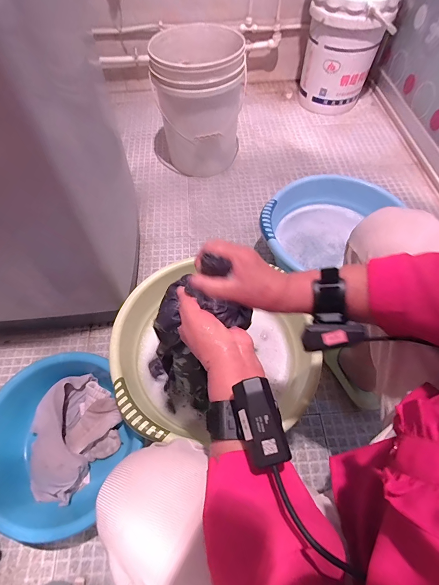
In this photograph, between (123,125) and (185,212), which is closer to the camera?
(185,212)

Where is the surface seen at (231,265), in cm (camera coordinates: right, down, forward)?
(1.3, -3.0, 36.0)

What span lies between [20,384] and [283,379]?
1.929 feet

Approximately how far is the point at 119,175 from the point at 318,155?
2.582 ft

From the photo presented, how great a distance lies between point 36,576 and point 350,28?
1.76 m

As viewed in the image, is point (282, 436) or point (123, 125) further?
point (123, 125)

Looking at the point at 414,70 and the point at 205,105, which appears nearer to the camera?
the point at 205,105

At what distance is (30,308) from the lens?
0.70 m

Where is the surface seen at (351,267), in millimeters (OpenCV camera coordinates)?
(154, -28, 361)

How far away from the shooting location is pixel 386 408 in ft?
1.46

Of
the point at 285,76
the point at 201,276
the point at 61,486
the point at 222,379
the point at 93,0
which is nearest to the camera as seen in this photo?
the point at 222,379

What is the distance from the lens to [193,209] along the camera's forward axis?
1090mm

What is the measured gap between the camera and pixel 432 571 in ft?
0.60

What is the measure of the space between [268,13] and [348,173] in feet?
2.53

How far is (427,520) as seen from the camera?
189 mm

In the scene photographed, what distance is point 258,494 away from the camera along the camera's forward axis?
0.794ft

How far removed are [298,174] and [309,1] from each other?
71.9 cm

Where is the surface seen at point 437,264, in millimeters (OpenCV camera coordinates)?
(227, -28, 325)

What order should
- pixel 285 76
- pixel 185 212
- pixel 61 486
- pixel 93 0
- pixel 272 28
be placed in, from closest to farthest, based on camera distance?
pixel 61 486, pixel 185 212, pixel 93 0, pixel 272 28, pixel 285 76

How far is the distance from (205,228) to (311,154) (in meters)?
0.57

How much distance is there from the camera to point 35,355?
0.80 metres

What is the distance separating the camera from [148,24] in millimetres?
1283

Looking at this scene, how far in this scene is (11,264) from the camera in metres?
0.61
